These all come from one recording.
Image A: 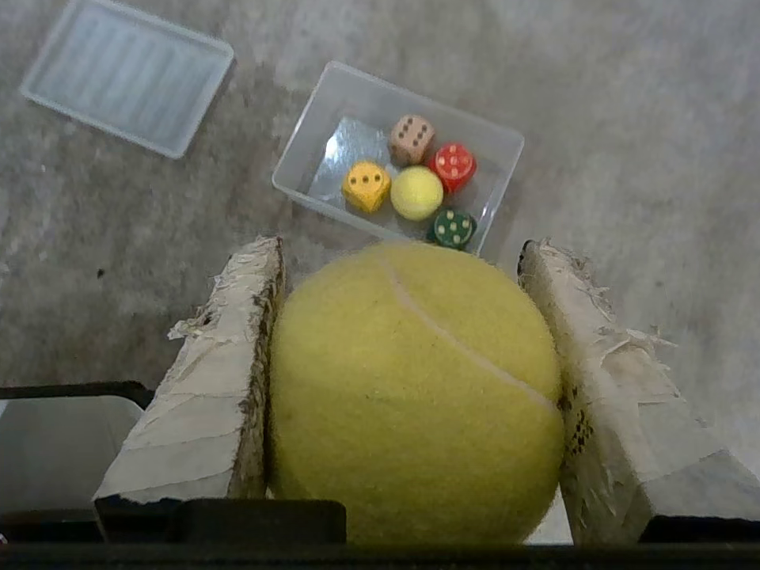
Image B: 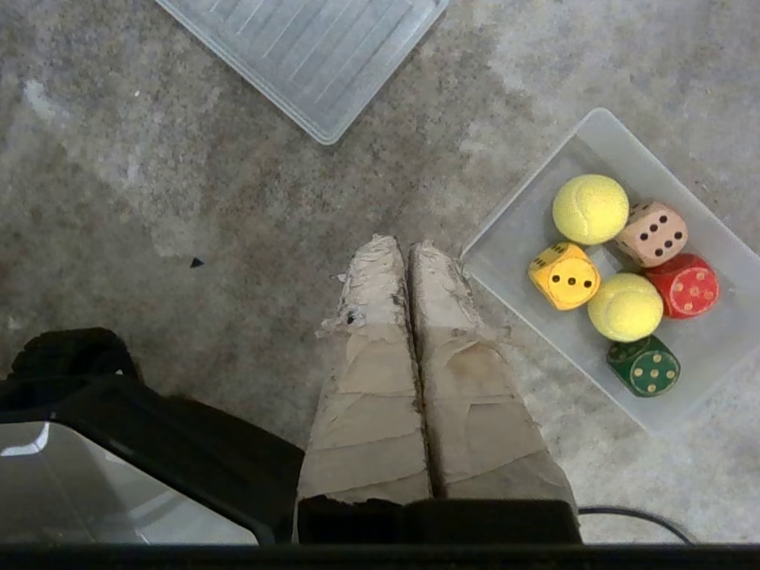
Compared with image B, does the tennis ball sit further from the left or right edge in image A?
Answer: Right.
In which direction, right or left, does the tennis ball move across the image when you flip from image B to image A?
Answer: Left.
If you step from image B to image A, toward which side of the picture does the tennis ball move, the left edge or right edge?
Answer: Left edge.
